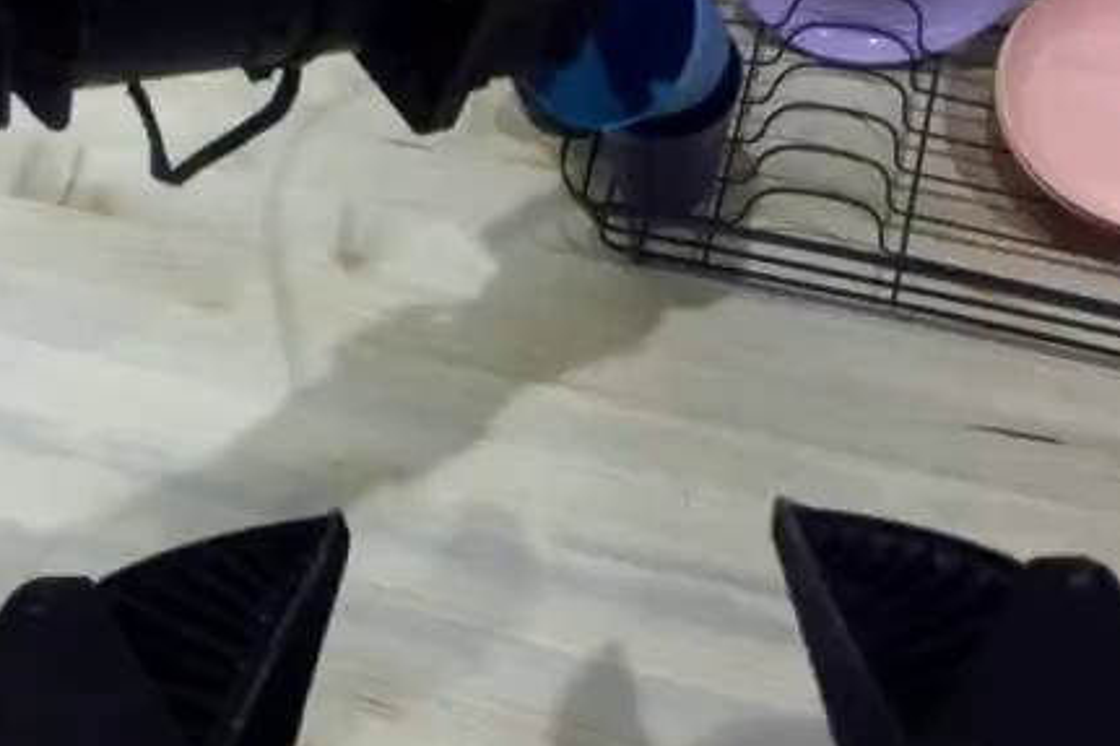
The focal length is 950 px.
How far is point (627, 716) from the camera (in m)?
0.517
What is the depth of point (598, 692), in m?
0.521
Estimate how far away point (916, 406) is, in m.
0.543
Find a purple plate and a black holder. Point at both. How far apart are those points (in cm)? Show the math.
Purple plate: at (851, 24), depth ≈ 58.2 cm
Black holder: at (879, 209), depth ≈ 57.3 cm
Difference in the image plane ≈ 11.6 cm
Depth difference = 58.2 − 57.3 = 0.9 cm
Distance = √(difference in the image plane² + depth difference²) = √(11.6² + 0.9²) = 11.6 cm
